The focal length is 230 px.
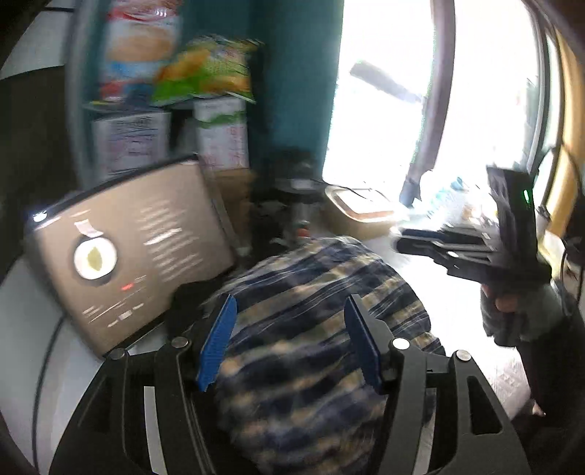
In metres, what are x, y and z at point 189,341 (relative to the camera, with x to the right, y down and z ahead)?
(-0.039, 0.037, 0.073)

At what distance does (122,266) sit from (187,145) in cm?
18.4

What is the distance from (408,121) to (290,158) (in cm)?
44.0

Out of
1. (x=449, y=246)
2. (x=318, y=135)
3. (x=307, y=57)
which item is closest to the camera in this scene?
(x=449, y=246)

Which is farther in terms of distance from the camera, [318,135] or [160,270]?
[318,135]

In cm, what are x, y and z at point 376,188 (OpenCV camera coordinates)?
(20.7, -13.3, 51.2)

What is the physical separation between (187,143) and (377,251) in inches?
14.85

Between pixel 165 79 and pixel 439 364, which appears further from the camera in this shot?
pixel 165 79

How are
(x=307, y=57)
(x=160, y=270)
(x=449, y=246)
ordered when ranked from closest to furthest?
(x=449, y=246) < (x=160, y=270) < (x=307, y=57)

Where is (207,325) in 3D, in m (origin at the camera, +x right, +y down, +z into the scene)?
(-0.035, 0.034, 0.085)

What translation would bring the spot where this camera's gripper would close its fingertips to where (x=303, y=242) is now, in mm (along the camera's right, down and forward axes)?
(18, -36, 211)

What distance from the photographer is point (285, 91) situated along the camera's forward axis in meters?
0.320

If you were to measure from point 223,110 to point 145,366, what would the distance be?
29.8 centimetres

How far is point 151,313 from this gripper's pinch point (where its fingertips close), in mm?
187

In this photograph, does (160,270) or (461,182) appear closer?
(160,270)

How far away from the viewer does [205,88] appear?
246 millimetres

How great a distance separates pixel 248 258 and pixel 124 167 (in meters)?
0.243

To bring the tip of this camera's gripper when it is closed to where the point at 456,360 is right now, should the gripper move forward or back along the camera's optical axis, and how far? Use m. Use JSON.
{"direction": "back", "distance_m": 0.074}

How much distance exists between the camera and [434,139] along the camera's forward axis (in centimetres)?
50.2

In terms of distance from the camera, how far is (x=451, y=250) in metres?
0.177

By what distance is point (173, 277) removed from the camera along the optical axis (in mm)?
237

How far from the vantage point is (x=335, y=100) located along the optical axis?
34.6cm

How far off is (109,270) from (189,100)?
0.805 ft

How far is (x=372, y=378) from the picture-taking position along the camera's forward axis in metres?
0.067

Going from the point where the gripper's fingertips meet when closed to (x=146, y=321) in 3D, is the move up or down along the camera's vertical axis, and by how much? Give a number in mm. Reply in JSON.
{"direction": "down", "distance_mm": 55}

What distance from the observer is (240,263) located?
0.313 metres

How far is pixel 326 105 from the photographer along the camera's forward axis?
0.348 metres
